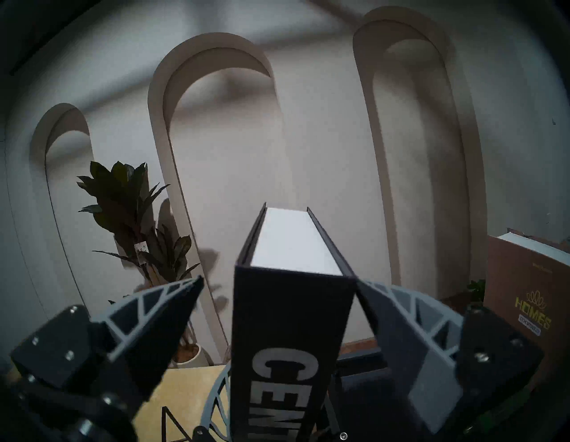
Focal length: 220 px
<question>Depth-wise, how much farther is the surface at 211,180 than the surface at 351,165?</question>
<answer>0.22 metres</answer>
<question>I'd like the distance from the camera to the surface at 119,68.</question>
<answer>1.17 metres</answer>
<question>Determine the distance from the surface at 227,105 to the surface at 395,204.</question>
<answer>1.35 metres</answer>
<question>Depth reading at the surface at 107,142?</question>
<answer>1.26 metres</answer>
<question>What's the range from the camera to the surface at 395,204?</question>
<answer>1.49 metres</answer>
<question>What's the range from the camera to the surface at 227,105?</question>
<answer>1.39 metres</answer>
